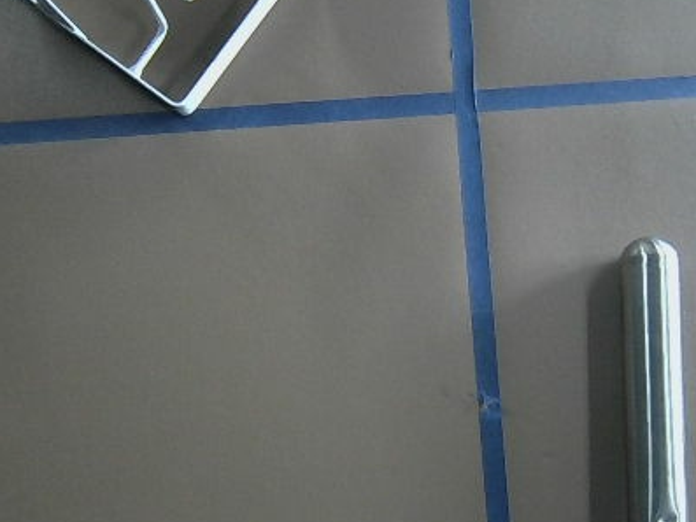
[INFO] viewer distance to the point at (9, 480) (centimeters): 35
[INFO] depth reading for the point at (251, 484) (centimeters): 35
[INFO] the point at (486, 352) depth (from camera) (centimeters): 35
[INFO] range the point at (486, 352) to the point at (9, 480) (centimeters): 21
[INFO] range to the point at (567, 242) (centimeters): 36
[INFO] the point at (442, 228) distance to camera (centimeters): 36
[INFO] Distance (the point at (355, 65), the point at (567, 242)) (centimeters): 12
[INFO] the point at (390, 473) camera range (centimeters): 35
